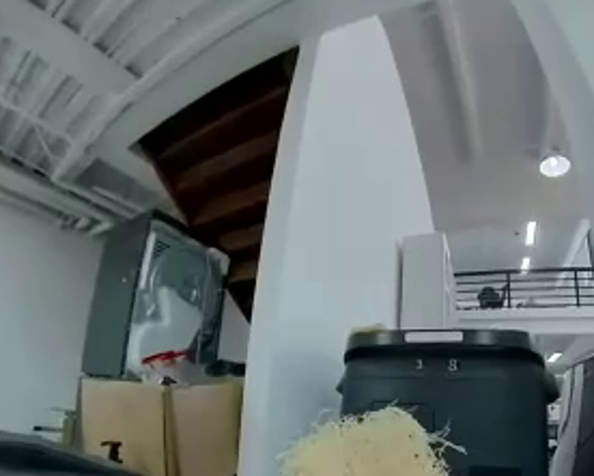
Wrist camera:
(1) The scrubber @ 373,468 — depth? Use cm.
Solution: 9.9 centimetres
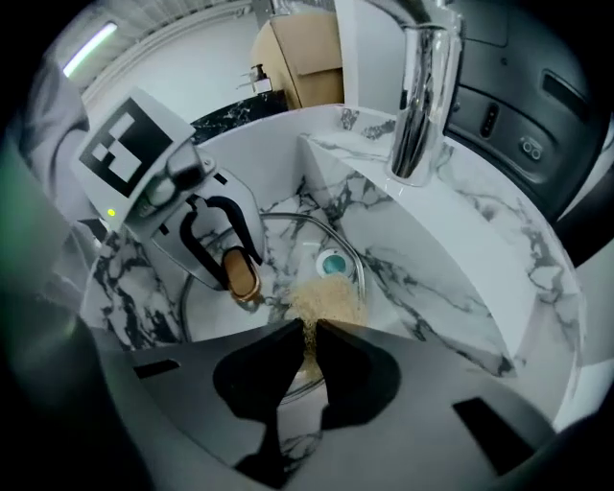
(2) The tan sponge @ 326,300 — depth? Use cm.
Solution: 12.8 centimetres
